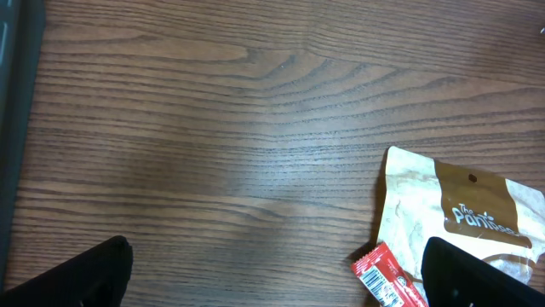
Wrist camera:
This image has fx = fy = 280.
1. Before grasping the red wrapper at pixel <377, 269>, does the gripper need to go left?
no
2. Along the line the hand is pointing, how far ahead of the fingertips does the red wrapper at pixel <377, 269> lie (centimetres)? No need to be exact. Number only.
8
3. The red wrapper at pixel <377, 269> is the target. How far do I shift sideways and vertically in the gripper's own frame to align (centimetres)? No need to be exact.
8 right / 10 down
